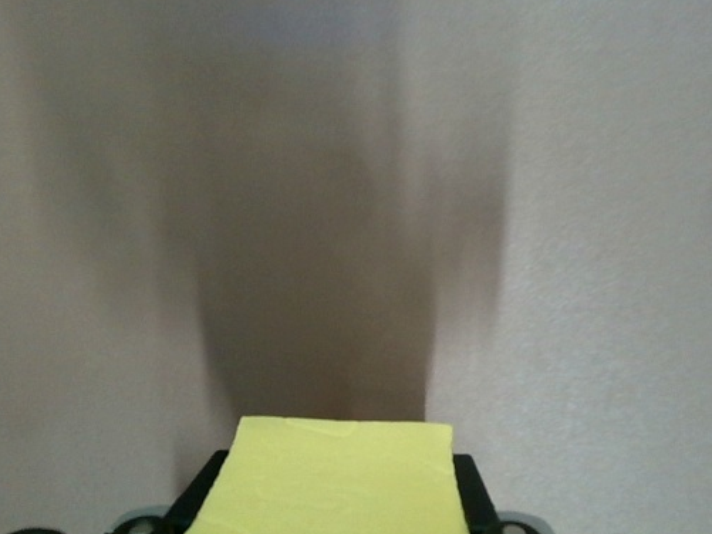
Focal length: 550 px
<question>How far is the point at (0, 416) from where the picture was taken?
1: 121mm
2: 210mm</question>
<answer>2</answer>
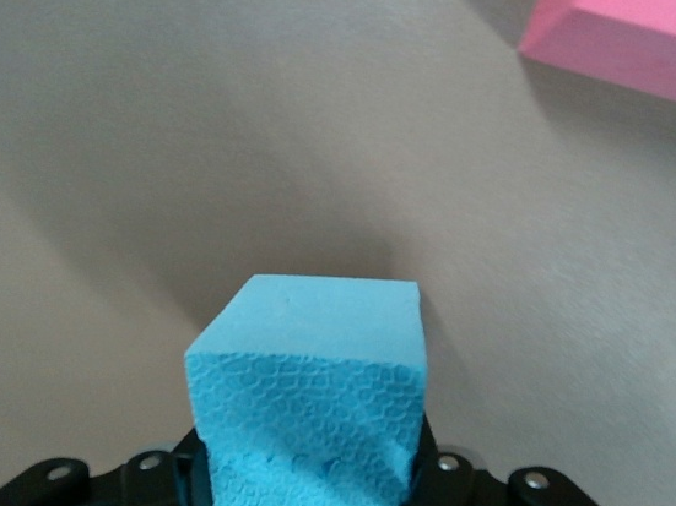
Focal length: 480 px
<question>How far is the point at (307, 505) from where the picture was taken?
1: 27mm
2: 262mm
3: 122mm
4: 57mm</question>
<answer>3</answer>
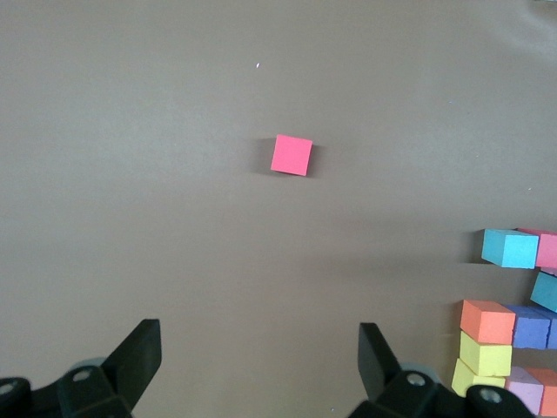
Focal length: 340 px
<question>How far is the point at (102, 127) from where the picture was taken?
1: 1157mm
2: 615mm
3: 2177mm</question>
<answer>2</answer>
